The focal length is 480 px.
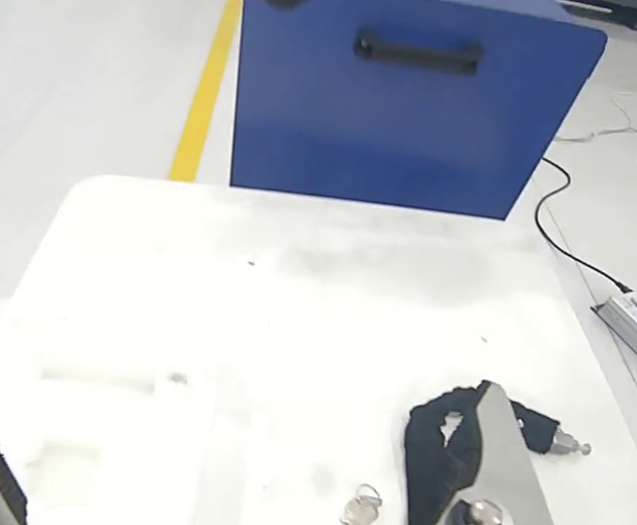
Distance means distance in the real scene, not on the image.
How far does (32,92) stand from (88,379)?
2.078m

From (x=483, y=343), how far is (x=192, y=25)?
9.049 ft

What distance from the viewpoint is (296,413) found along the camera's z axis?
405 millimetres

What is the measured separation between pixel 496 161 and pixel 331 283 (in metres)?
0.309

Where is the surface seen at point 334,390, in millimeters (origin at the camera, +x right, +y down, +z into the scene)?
(16, 115, 434)

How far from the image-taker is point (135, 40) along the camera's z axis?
2505 millimetres

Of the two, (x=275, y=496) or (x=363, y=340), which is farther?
(x=363, y=340)

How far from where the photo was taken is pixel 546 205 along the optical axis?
202.9 centimetres

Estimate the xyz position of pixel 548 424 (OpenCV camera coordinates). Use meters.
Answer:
(0.197, 0.139, 0.430)

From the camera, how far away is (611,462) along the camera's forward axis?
0.435 metres

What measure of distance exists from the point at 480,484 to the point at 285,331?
1.281 ft

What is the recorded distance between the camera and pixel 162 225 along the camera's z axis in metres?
0.564

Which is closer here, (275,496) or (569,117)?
(275,496)

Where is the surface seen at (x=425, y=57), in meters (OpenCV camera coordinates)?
(0.115, -0.223, 0.605)

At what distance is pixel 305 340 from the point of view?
0.472 metres

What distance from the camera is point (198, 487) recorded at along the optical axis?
33.3cm

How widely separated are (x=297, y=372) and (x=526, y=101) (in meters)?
0.449

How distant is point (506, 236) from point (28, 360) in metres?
0.580

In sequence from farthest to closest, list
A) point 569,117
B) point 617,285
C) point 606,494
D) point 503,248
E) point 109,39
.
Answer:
point 569,117 → point 109,39 → point 617,285 → point 503,248 → point 606,494

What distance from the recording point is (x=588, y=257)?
5.985 ft

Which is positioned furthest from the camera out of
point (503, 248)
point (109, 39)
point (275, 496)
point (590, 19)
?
point (590, 19)

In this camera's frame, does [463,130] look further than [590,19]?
No

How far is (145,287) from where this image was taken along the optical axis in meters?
0.484
